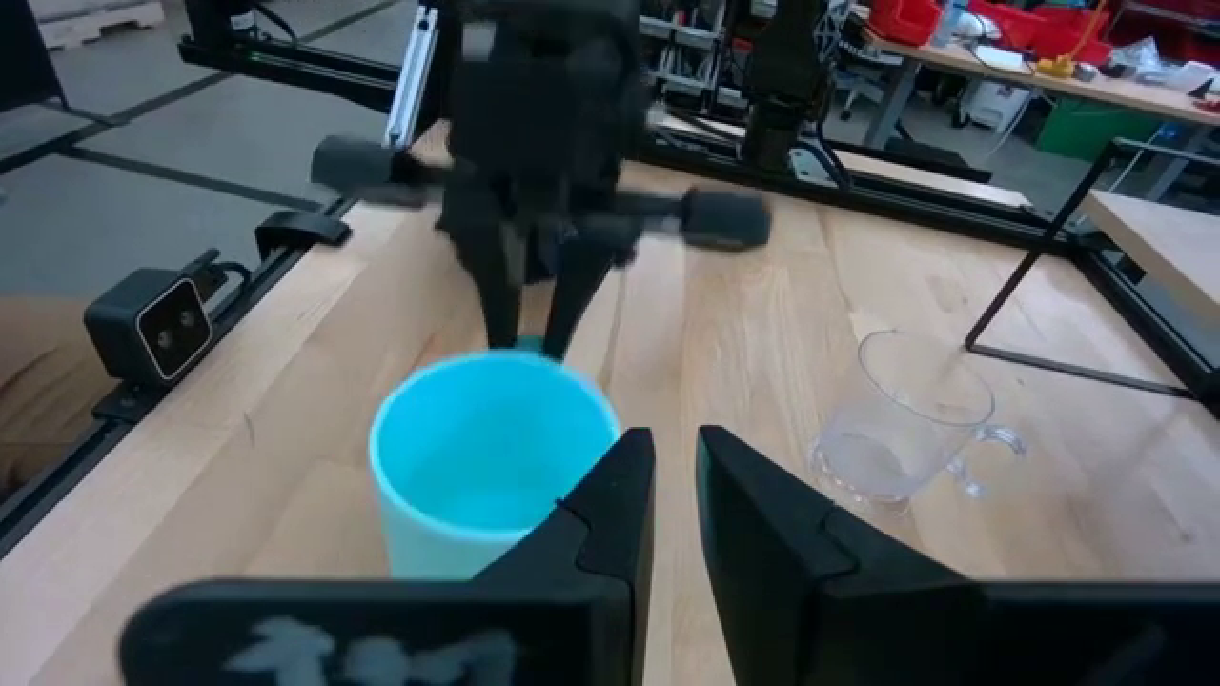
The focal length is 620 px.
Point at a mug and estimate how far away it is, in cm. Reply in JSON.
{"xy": [896, 448], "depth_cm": 31.8}
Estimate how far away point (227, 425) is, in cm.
31.6
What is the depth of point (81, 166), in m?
1.885
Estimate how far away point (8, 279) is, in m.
1.460
